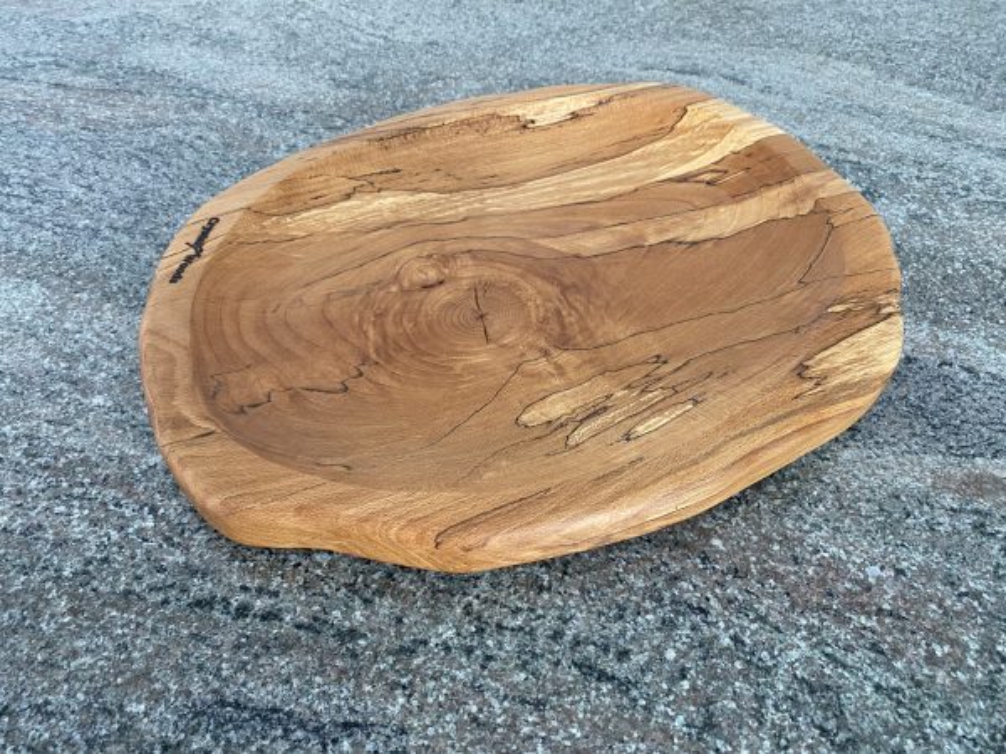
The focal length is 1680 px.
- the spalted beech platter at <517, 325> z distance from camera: 90.9cm
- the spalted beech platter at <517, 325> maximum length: 40.0cm
